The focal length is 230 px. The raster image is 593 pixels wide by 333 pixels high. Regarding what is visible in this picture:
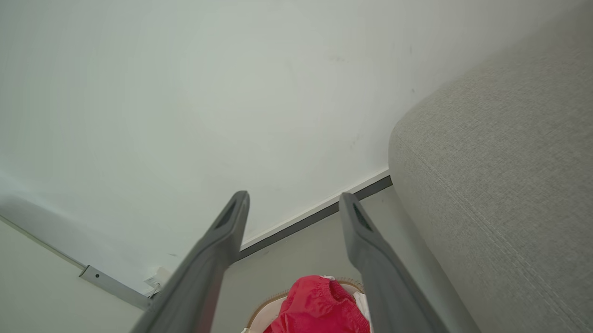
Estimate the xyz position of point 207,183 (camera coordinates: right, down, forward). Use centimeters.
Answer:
(-29.8, 5.7, 75.7)

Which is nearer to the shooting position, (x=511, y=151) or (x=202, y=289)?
(x=202, y=289)

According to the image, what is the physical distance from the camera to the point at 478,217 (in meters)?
0.218

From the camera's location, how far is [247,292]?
0.784 meters

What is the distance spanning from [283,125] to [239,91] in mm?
148

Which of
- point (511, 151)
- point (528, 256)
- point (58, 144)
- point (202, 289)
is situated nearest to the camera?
point (202, 289)

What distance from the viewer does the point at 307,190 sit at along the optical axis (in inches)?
30.94

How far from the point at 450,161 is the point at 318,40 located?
0.434 m

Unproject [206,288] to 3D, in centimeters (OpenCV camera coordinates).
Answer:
(-2.7, 3.6, 6.5)

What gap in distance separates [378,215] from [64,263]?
1.083m

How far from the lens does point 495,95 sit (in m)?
0.283

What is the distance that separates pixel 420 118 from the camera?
36.9cm

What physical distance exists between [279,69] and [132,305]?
3.321 ft

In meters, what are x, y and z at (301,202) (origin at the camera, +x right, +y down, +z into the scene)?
(0.015, 0.128, 0.811)

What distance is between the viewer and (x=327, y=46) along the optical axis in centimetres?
57.0

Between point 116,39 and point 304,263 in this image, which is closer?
point 116,39

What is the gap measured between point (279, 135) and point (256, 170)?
143 mm

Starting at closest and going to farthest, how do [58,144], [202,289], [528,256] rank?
1. [202,289]
2. [528,256]
3. [58,144]

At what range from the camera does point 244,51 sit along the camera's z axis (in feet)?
1.870

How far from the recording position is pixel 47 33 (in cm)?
52.2

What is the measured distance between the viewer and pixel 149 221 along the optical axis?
832 millimetres

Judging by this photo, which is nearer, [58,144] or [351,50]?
[351,50]

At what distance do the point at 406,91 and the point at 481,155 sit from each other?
1.437 ft
